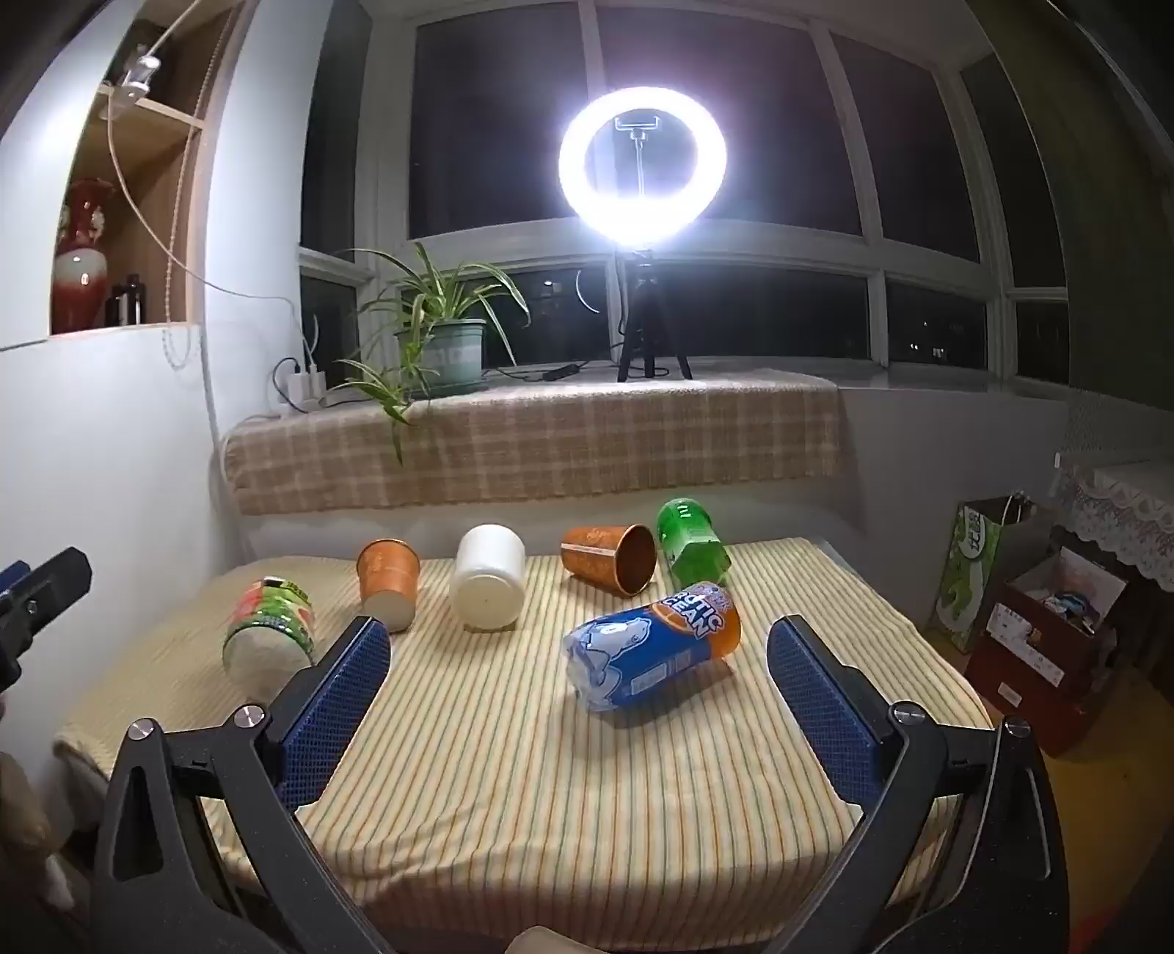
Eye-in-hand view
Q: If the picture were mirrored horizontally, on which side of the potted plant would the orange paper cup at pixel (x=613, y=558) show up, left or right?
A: left
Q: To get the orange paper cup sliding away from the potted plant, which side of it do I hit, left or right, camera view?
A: left
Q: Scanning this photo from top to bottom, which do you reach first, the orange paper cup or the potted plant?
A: the potted plant
